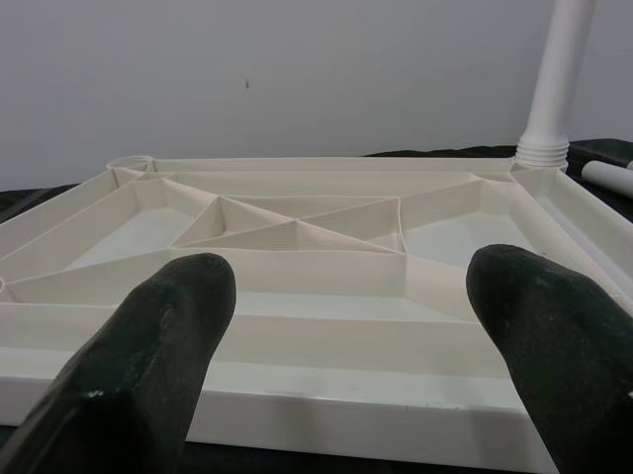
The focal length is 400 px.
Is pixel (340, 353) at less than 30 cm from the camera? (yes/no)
Yes
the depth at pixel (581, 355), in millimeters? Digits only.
63
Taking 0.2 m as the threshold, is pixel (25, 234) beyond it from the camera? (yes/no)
Yes
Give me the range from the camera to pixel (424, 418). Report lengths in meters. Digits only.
0.160
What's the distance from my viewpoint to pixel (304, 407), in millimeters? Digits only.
166
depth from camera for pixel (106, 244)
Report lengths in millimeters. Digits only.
352
